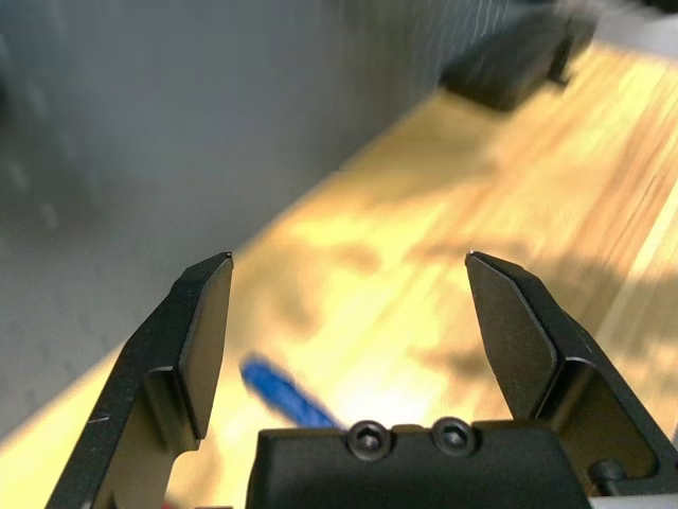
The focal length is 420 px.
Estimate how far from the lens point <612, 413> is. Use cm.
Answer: approximately 7.0 centimeters
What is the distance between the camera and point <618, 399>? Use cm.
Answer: approximately 6.9 centimeters
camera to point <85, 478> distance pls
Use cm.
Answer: approximately 6.1 centimeters
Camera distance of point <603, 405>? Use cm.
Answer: approximately 7.3 centimeters
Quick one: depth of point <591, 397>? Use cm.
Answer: approximately 7.6 centimeters
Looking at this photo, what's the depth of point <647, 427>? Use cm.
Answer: approximately 6.5 centimeters
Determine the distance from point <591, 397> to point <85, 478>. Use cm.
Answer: approximately 8.6 centimeters
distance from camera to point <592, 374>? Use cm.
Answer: approximately 7.6 centimeters
